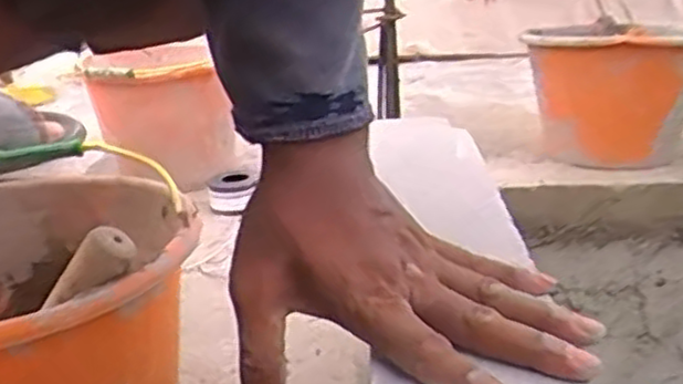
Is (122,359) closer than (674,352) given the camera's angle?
Yes

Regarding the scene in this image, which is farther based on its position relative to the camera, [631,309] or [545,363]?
[631,309]

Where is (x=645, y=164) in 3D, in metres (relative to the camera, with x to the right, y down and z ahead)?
(0.473, -0.043, 1.252)

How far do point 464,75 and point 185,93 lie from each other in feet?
3.560

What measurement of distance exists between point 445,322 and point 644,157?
0.959 metres

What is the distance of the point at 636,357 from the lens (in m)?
1.195

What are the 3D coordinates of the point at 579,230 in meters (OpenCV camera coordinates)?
(0.381, 0.062, 1.289)

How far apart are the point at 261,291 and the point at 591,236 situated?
995mm

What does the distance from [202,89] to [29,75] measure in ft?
0.891

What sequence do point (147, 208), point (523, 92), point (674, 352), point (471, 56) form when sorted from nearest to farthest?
point (147, 208) < point (674, 352) < point (523, 92) < point (471, 56)

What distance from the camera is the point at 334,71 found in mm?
400

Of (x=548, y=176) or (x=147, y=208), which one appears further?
(x=548, y=176)

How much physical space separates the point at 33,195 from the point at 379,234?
0.447 metres

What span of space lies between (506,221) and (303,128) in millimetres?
209

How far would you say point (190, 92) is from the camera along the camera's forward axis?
1.355 meters

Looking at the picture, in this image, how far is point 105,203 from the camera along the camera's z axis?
710 mm

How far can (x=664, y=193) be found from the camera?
4.030 ft

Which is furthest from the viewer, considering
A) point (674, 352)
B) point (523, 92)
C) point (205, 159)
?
point (523, 92)

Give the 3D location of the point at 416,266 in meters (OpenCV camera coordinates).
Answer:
(0.037, 0.037, 0.401)

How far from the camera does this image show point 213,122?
53.22 inches

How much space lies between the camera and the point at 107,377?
1.732 ft

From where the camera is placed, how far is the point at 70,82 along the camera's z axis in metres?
1.289

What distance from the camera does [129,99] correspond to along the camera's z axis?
4.597 ft
